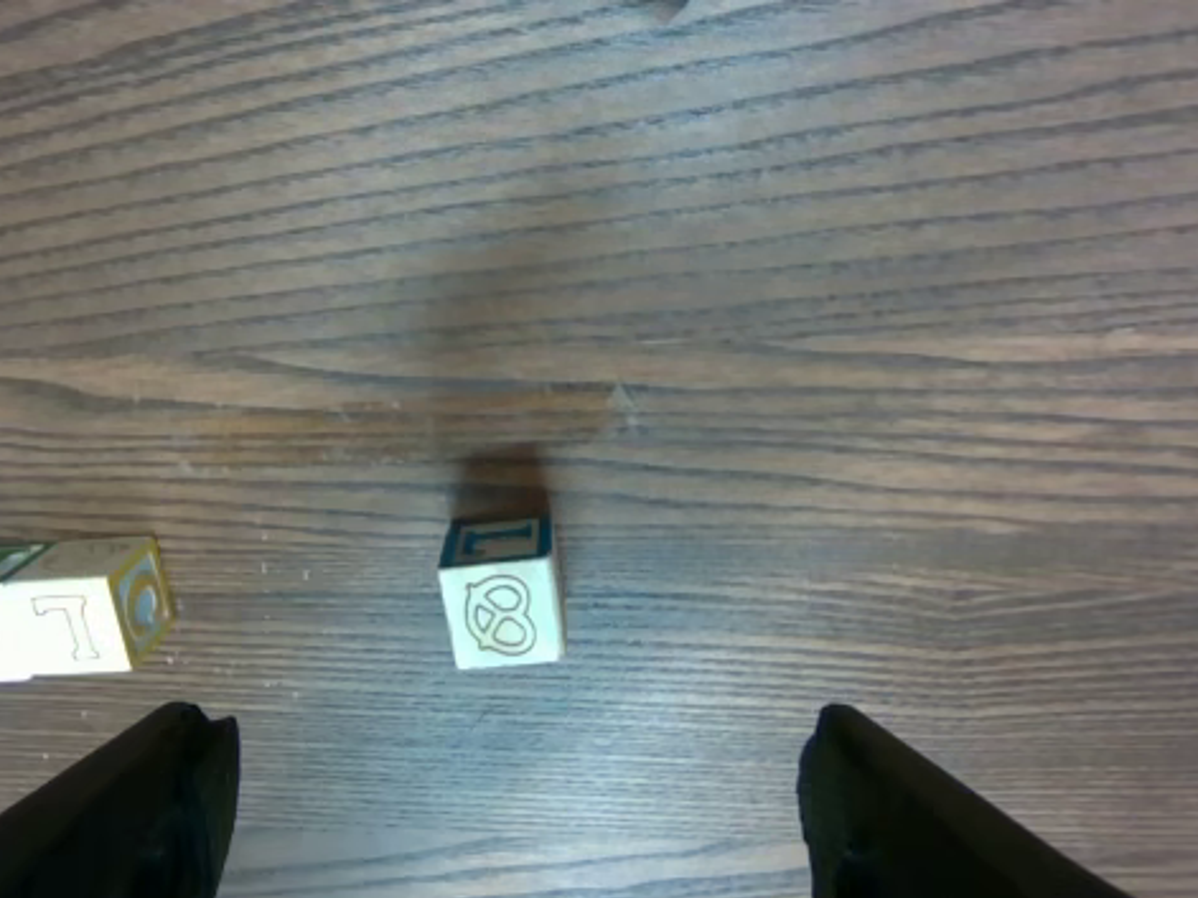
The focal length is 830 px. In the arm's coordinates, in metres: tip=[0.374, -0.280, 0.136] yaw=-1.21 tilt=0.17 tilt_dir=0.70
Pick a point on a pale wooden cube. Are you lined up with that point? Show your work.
Pale wooden cube: at (499, 555)
Spot straight below the gripper: (515, 434)
Offset right in the image ≈ -0.002 m
Offset up in the image ≈ -0.026 m
Image right, in the arm's axes = (cos(yaw), sin(yaw)) = (cos(-1.21), sin(-1.21)) = (0.353, -0.936)
Image up, in the arm's axes = (-sin(yaw), cos(yaw)) = (0.936, 0.353)
Move = offset right × image right + offset up × image up = -0.002 × (0.353, -0.936) + (-0.026) × (0.936, 0.353) = (-0.025, -0.007) m
Goal = tip + move = (0.374, -0.280) + (-0.025, -0.007) = (0.349, -0.287) m
Length of the move = √((-0.025)² + (-0.007)²) = 0.026 m
Lined up (within 0.02 m)? 0.026 ≥ 0.02, so no
